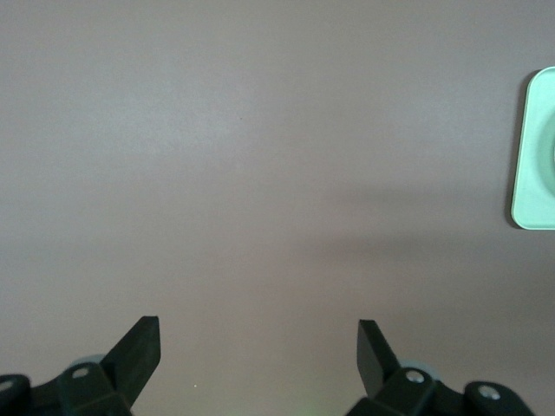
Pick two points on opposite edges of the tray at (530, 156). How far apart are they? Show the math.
Actual size ~ 25.4 cm
Opposite edges: (532, 77), (532, 230)
Size in pixels = 230 - 77 = 153 px
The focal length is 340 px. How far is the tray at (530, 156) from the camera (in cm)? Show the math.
Distance from the camera = focal length * actual size / size in pixels = 340 * 25.4 / 153 = 56.4 cm
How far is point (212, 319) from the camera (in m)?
0.627
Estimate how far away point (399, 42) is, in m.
0.539
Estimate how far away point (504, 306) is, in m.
0.611
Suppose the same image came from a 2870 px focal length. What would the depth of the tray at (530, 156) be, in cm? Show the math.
Distance from the camera = focal length * actual size / size in pixels = 2870 * 25.4 / 153 = 476.5 cm
